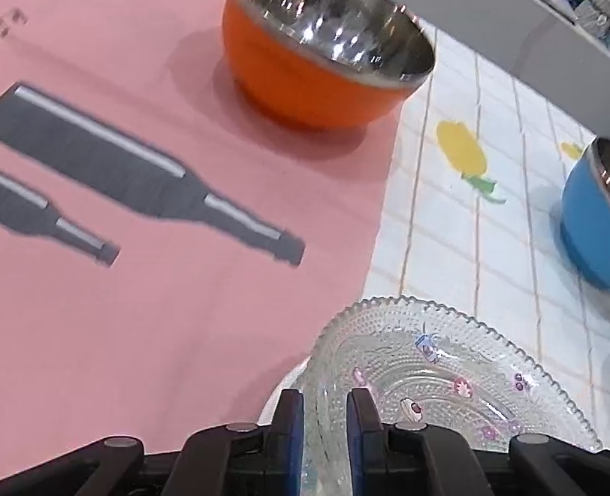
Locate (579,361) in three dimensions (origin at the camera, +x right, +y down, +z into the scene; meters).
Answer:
(0.178, 0.073, 0.328)

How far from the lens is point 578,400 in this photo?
0.305 m

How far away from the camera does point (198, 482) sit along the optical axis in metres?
0.080

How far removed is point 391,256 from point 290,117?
9.6 cm

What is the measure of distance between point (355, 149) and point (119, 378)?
21.1 cm

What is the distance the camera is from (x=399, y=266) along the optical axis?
0.303 metres

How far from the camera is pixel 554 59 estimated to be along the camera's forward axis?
4.699 ft

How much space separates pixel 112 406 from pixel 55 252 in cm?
7.0

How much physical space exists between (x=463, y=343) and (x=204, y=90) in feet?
0.690

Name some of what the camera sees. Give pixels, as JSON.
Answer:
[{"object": "glass plate", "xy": [451, 391]}]

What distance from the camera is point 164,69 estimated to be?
316mm

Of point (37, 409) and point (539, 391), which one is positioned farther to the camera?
point (539, 391)

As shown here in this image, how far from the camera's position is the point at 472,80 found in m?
0.502

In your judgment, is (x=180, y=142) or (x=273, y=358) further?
(x=180, y=142)

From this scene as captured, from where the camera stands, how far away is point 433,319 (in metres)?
0.207

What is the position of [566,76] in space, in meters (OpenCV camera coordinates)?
(0.754, -0.508, 1.457)

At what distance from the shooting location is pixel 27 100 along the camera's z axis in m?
0.259

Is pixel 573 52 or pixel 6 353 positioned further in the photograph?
pixel 573 52
